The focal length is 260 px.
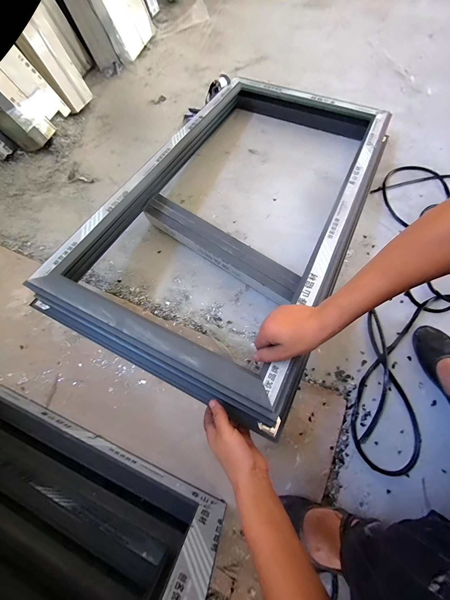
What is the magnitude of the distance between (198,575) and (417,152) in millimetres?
1102

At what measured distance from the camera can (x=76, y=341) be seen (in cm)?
60.3

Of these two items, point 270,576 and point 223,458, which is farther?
point 223,458

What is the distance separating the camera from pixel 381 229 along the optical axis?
26.42 inches

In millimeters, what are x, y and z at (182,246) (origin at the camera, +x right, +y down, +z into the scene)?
(-114, -143, 686)

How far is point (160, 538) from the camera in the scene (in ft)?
1.39

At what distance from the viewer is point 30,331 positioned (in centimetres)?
61.6

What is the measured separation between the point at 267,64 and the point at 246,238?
0.79 m

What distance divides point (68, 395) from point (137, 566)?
32.8 centimetres

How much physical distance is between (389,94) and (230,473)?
1.24 meters

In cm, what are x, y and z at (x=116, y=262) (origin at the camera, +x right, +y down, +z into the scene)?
(-29.0, -10.0, 68.8)

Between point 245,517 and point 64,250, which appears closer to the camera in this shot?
point 245,517

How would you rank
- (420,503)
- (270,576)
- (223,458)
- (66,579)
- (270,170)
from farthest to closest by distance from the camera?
(270,170) > (420,503) > (66,579) > (223,458) > (270,576)

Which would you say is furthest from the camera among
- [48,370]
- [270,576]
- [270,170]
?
[270,170]

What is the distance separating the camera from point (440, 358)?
0.52m

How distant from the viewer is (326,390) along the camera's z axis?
54.4cm

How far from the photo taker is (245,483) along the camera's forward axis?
0.32m

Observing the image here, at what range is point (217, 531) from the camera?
0.39m

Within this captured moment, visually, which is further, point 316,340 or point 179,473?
point 179,473

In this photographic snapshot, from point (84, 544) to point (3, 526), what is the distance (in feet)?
0.50

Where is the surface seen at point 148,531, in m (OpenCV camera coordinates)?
(-0.127, 0.388, 0.432)

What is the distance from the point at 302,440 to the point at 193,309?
36.3 cm

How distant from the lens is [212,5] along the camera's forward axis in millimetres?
1158
